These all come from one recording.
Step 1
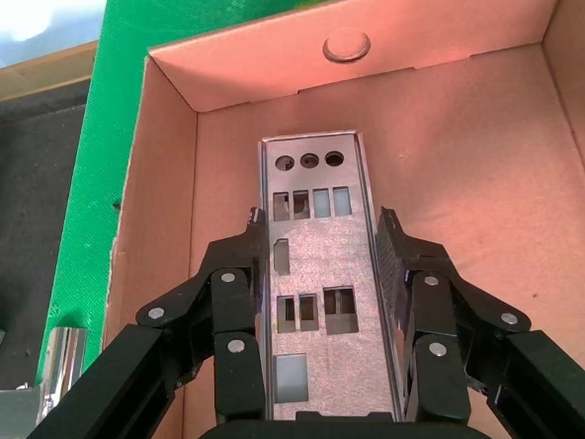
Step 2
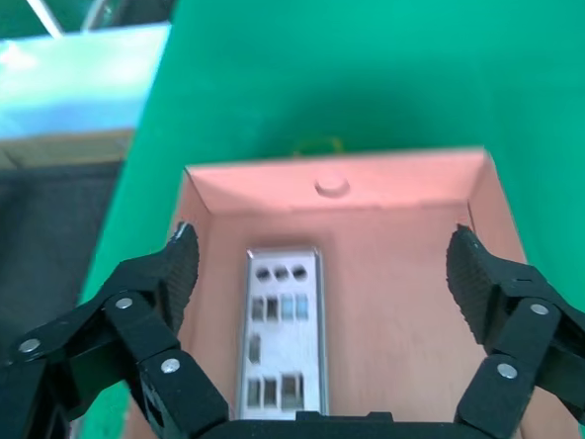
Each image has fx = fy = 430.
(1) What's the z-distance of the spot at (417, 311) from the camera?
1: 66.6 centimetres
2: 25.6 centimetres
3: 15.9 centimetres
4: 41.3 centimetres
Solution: 2
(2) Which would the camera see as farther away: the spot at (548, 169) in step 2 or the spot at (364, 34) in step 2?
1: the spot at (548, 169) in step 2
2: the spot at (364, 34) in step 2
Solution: 2
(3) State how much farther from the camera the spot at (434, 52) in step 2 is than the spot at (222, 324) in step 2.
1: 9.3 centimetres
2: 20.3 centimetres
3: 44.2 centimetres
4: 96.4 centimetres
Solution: 1
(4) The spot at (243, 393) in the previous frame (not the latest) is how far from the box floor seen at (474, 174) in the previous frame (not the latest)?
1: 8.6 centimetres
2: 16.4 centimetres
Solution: 2
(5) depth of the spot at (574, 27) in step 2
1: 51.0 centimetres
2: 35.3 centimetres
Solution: 2
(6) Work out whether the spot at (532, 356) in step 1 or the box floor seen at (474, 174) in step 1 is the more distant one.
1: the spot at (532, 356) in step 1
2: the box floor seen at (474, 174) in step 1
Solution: 2
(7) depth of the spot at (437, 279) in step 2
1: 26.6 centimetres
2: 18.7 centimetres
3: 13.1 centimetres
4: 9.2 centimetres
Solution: 1
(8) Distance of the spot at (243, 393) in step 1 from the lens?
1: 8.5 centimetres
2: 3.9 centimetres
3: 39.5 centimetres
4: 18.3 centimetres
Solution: 1
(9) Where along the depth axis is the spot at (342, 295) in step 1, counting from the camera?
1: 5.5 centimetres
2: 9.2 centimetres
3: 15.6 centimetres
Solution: 3
